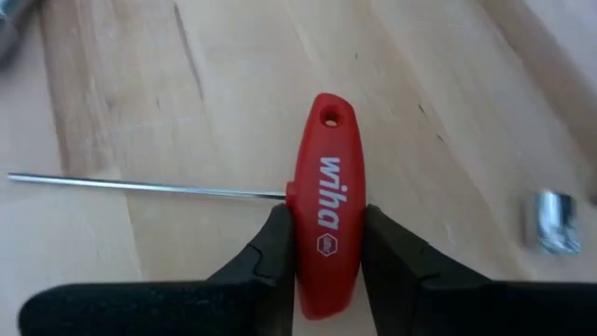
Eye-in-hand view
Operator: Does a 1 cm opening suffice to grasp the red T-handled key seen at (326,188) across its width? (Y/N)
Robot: N.
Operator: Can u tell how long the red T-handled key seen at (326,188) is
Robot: 7.5 cm.
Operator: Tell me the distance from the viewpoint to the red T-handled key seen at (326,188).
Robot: 9.7 cm.
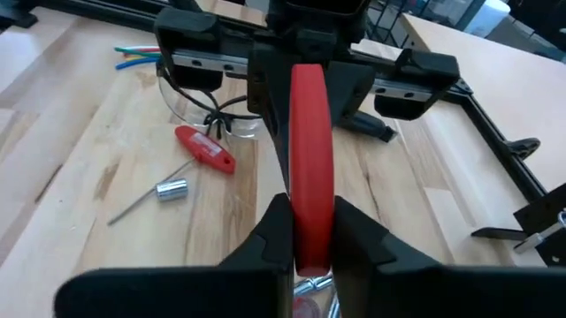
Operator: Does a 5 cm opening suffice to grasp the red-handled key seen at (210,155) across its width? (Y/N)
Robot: Y.
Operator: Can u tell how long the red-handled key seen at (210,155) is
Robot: 7.8 cm.
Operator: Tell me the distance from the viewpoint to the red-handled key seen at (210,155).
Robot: 29.6 cm.
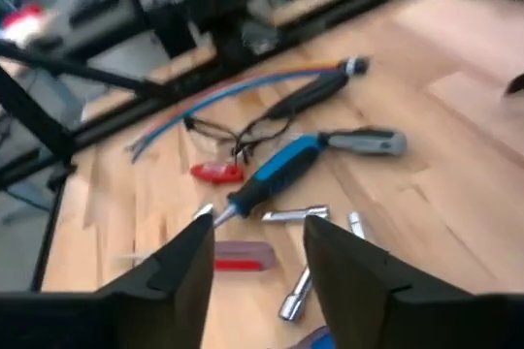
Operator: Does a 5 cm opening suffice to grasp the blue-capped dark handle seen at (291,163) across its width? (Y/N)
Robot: Y.
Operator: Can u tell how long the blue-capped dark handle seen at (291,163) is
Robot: 12.8 cm.
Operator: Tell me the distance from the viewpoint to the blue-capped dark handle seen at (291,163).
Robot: 34.0 cm.
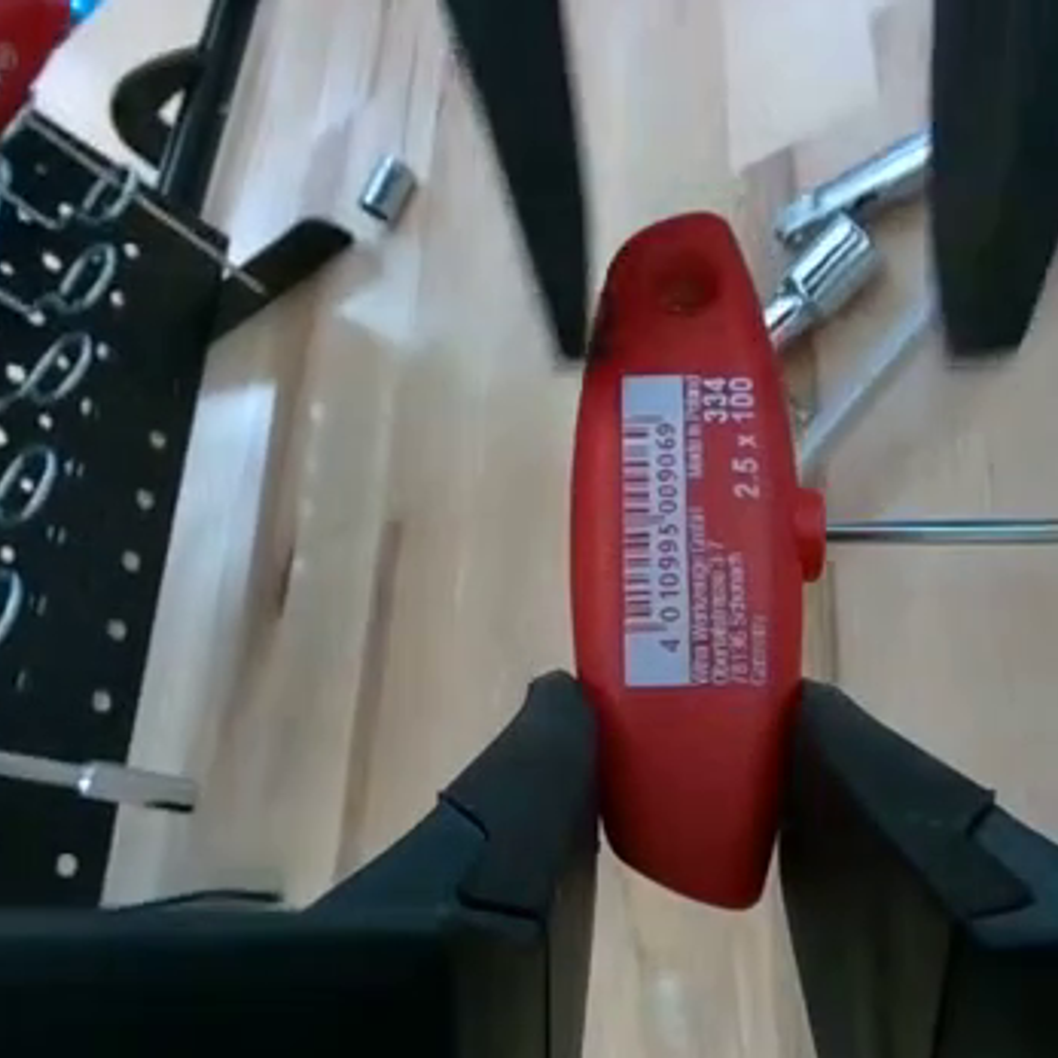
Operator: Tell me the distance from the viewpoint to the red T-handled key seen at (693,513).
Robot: 10.5 cm.
